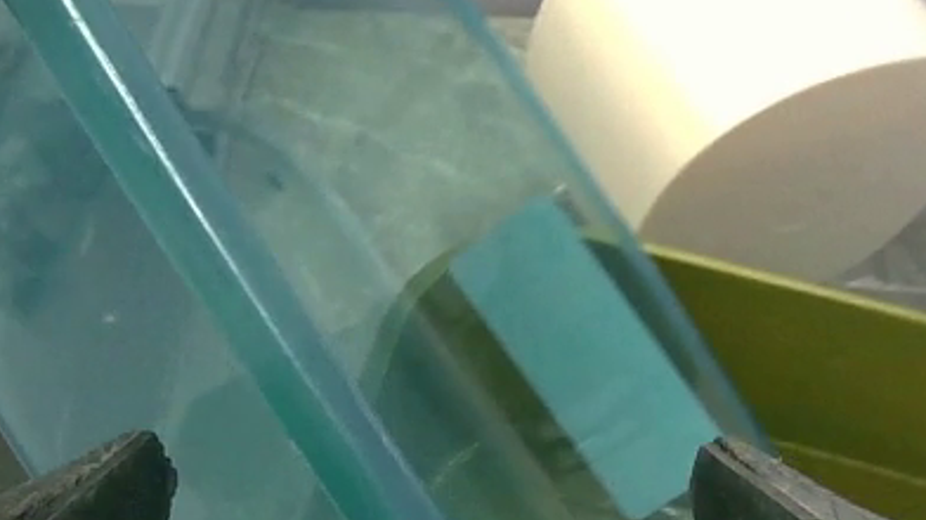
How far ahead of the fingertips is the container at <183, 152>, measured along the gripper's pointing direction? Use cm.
Looks like 1.5 centimeters.
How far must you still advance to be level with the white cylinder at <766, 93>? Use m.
0.305 meters along the approach axis.
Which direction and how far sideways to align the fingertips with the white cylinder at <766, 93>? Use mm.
Should be 151 millimeters right.
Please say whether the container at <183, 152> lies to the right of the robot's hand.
No.
